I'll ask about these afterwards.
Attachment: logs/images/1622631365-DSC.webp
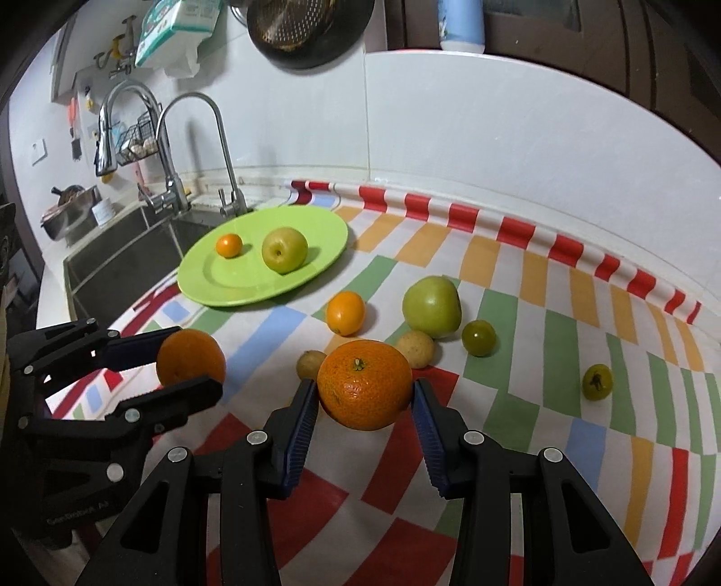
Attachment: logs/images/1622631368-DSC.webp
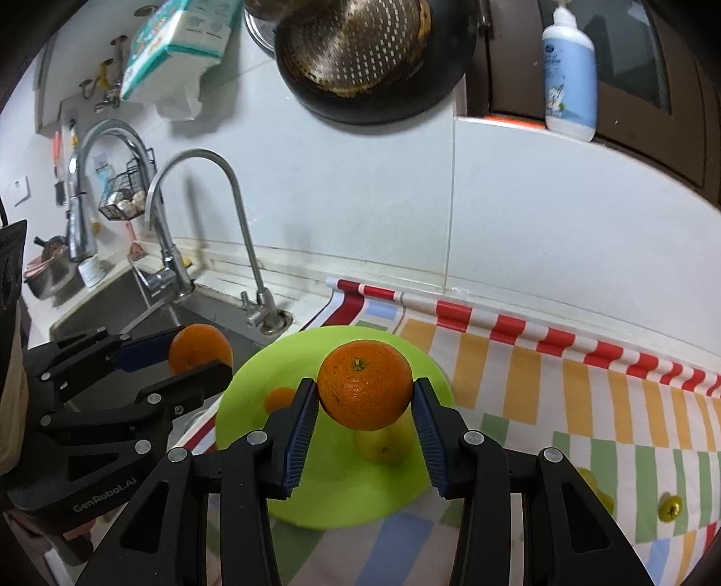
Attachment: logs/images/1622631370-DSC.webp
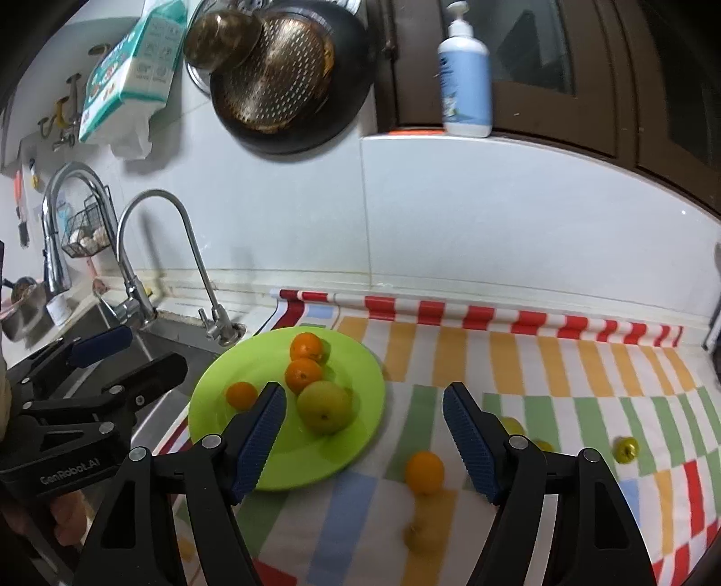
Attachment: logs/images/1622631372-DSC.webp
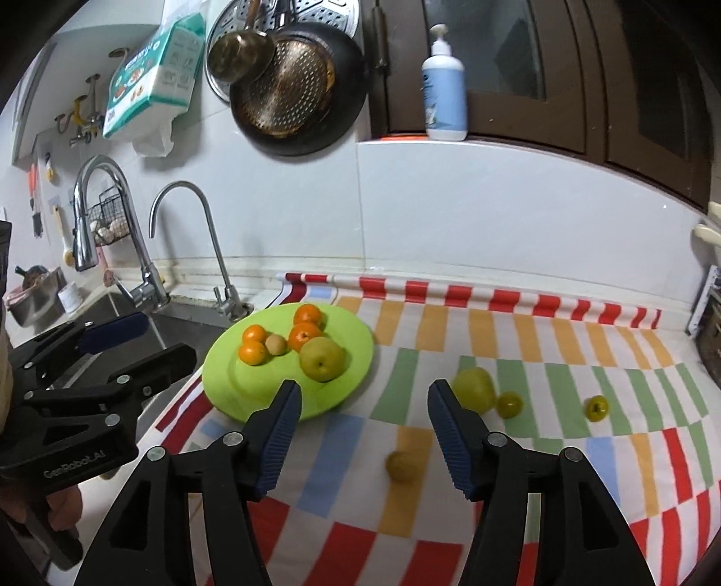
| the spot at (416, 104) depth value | 345 mm |
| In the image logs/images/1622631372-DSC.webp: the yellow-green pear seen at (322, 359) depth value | 287 mm |
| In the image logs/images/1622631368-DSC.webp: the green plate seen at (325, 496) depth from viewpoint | 176 mm |
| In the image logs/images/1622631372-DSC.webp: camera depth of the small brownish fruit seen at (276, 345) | 341 mm |
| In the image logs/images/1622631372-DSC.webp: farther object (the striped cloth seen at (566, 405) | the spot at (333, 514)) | the striped cloth seen at (566, 405) |
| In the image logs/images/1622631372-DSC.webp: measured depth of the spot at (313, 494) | 198 mm |
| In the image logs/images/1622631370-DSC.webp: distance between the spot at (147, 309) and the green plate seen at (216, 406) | 385 mm |
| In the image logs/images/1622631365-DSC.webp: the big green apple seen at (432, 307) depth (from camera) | 197 mm |
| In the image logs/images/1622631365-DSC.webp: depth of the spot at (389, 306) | 254 mm |
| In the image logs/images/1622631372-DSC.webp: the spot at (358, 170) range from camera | 372 mm |
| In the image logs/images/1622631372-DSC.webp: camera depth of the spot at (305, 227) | 449 mm |
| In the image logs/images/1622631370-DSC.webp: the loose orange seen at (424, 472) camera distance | 189 mm |
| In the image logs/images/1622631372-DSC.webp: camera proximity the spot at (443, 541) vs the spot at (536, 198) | the spot at (443, 541) |
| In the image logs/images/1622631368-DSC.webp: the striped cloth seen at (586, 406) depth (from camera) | 219 mm |
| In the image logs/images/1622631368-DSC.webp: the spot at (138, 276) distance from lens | 609 mm |
